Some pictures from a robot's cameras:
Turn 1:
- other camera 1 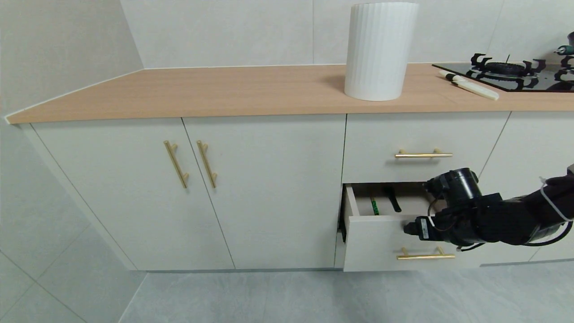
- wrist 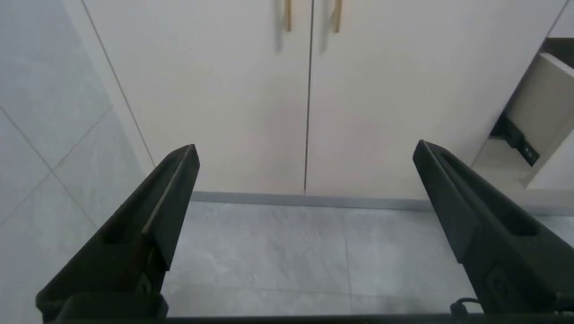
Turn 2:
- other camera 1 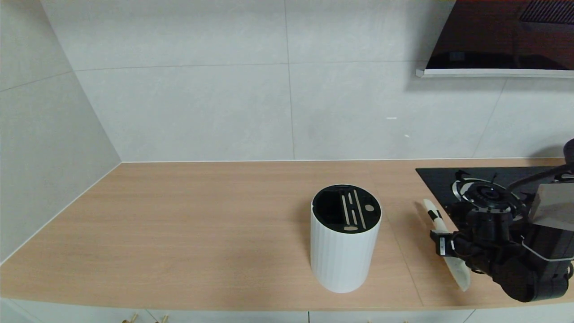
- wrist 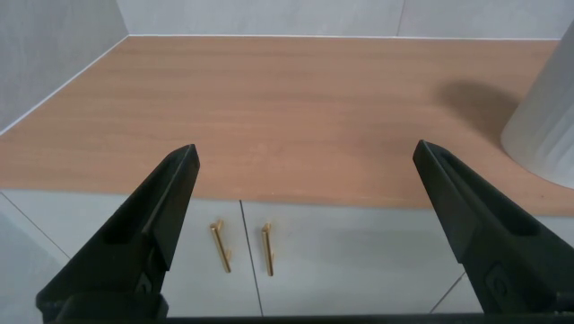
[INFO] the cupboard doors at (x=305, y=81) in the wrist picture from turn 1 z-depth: 60.4 cm
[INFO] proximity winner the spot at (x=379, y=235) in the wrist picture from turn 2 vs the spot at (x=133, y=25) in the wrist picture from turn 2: the spot at (x=379, y=235) in the wrist picture from turn 2
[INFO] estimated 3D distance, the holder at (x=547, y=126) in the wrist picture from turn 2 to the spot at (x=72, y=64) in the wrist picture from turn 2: 90.4 cm
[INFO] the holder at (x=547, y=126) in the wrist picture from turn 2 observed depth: 39.1 cm
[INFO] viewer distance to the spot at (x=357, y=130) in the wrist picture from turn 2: 50.8 cm
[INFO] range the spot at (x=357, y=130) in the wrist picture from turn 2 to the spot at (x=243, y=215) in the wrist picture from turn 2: 24.0 cm
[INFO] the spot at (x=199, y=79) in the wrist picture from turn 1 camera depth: 61.4 cm
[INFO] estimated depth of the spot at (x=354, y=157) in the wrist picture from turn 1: 74.4 cm
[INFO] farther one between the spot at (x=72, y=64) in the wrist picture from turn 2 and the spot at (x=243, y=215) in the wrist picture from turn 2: the spot at (x=72, y=64) in the wrist picture from turn 2
